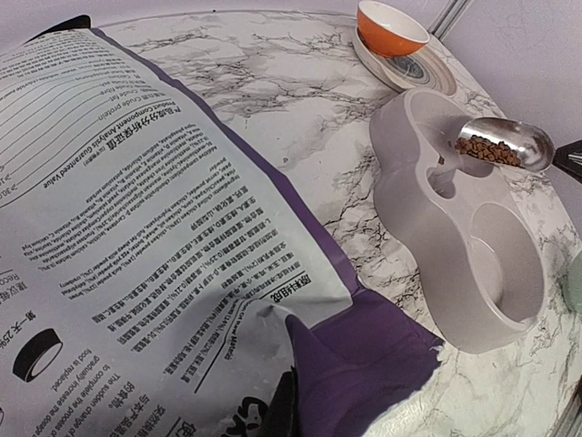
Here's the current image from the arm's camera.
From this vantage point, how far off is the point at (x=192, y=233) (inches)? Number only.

4.5

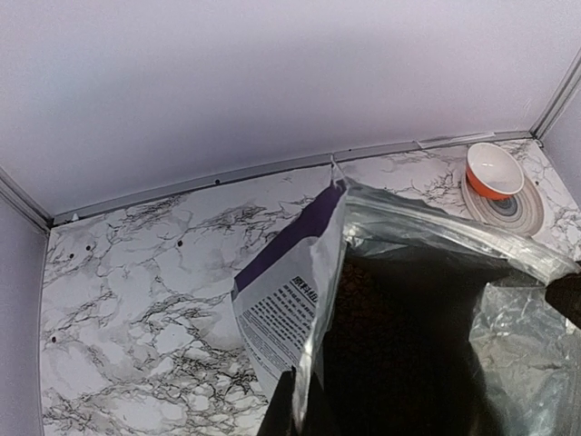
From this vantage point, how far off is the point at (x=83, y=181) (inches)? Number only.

18.3

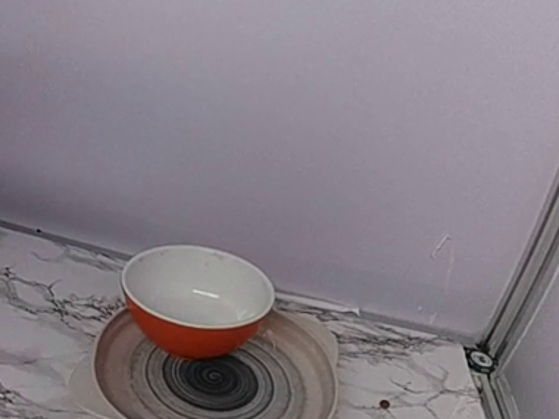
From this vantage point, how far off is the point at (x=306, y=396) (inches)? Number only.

14.5

